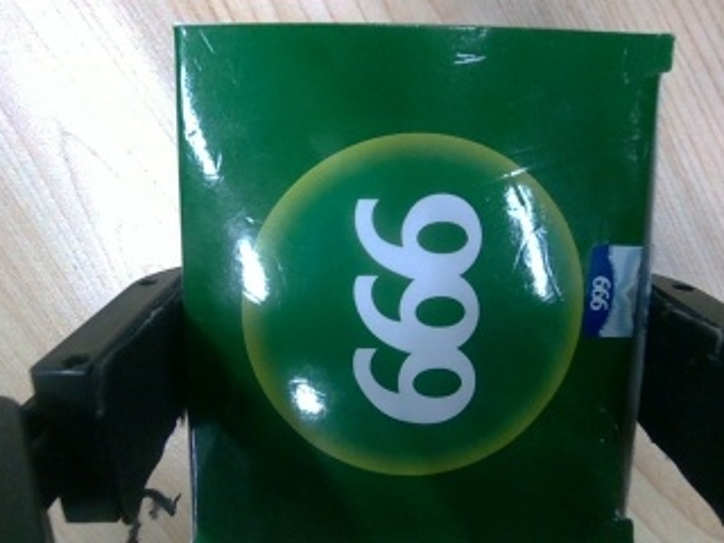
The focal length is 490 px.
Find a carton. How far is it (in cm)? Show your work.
Pixel: (419, 283)
Opposite edges: (184, 283), (645, 283)
Apparent size = 645 − 184 = 461 px
True size ≈ 7.5 cm
Distance from the camera = focal length × true size ÷ apparent size = 490 × 7.5 ÷ 461 = 8.0 cm
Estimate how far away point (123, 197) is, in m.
0.15
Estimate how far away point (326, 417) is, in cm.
8.0
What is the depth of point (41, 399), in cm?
6.3
